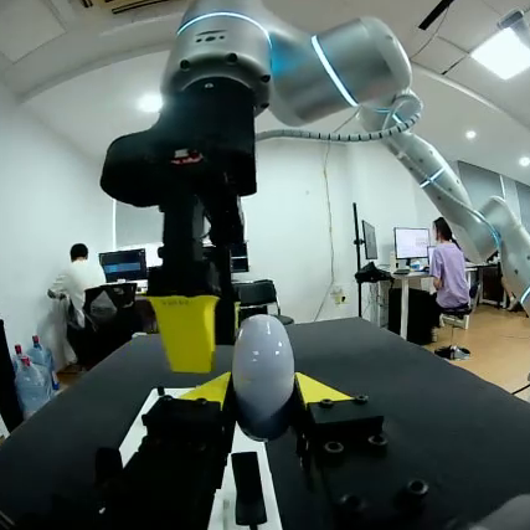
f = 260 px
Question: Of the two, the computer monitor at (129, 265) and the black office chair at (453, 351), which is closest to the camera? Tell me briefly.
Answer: The black office chair sits closer.

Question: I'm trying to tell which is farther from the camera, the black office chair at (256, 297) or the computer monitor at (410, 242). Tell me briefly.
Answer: Farther: the computer monitor

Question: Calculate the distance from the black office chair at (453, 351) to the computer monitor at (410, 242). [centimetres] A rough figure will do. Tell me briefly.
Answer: I get 135 cm.

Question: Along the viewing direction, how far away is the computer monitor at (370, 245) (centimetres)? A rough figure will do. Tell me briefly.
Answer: Roughly 229 cm from the viewpoint.

